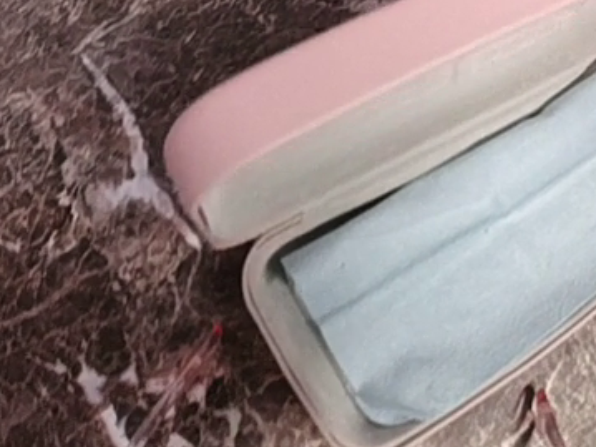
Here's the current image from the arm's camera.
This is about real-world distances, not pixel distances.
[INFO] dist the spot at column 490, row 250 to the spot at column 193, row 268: 88 mm.
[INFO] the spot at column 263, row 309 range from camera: 145 mm.
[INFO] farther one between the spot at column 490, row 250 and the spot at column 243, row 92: The spot at column 490, row 250.
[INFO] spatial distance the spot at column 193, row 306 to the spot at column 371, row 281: 50 mm.
